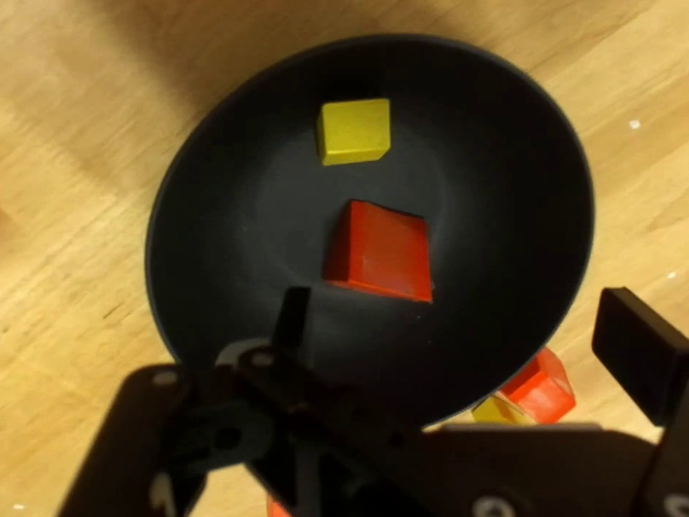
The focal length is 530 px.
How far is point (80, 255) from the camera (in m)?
0.241
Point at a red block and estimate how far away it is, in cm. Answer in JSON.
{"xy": [388, 250], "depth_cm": 24.1}
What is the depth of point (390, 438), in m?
0.084
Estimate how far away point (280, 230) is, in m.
0.251
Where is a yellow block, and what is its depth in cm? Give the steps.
Position in the image: (355, 131)
Edges: (321, 134), (390, 129)
Size in the image = sqrt((390 - 321)**2 + (134 - 129)**2) = 69 px
Physical size ~ 2.8 cm
Distance from the camera = focal length * physical size / size in the image = 530 * 2.8 / 69 = 21.5 cm
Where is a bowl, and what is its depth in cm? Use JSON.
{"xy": [515, 158], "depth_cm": 21.9}
